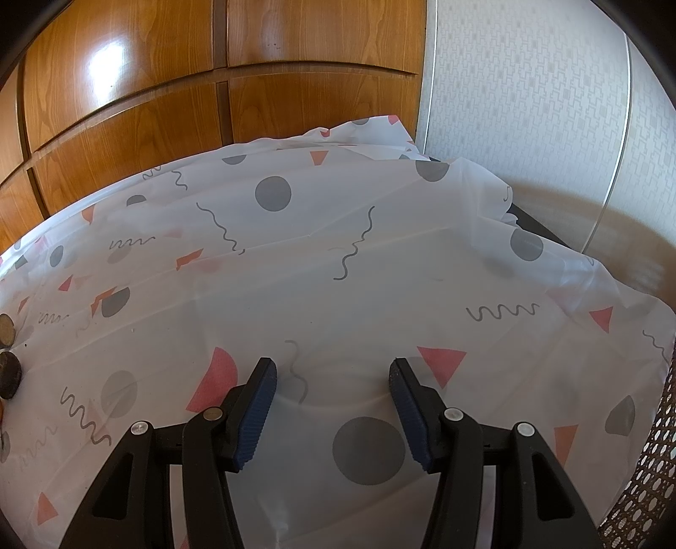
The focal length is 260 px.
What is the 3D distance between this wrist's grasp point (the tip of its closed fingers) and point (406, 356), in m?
0.038

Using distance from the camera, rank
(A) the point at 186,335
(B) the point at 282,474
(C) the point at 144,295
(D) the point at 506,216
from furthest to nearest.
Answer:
1. (D) the point at 506,216
2. (C) the point at 144,295
3. (A) the point at 186,335
4. (B) the point at 282,474

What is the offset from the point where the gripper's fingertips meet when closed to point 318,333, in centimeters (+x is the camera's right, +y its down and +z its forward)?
(-0.9, -1.5, 1.1)

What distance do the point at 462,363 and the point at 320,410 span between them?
80 mm

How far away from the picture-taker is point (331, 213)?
0.207m

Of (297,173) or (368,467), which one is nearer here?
(368,467)

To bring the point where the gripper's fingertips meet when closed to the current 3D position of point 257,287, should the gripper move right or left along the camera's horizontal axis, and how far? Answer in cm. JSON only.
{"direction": "left", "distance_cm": 4.9}

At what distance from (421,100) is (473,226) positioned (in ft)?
1.412

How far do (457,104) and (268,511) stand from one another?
58.9 cm

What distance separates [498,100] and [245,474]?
1.773 feet

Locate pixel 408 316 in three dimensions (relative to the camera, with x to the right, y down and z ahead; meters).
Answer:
(0.045, 0.014, 0.150)

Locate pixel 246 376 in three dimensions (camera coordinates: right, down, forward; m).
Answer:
(-0.043, 0.041, 0.120)

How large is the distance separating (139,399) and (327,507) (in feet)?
0.354

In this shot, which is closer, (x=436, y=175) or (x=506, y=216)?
(x=436, y=175)

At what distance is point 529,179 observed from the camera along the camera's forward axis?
0.968ft

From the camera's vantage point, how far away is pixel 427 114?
42.8 cm

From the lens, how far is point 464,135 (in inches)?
14.80

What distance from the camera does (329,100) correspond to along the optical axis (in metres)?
0.365

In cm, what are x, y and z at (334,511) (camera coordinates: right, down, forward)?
(0.1, 8.6, 7.6)

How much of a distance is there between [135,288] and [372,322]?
0.585ft

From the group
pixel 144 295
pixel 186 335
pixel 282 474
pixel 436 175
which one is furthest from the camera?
pixel 436 175

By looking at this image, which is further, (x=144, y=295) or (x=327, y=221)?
(x=327, y=221)

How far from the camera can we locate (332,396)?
0.114 m

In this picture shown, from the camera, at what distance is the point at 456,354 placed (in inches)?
5.15

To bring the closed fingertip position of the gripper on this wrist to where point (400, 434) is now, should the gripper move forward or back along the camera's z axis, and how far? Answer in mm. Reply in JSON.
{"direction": "back", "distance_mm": 29}

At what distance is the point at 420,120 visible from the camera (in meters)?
0.452

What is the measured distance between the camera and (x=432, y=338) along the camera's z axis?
0.139 meters
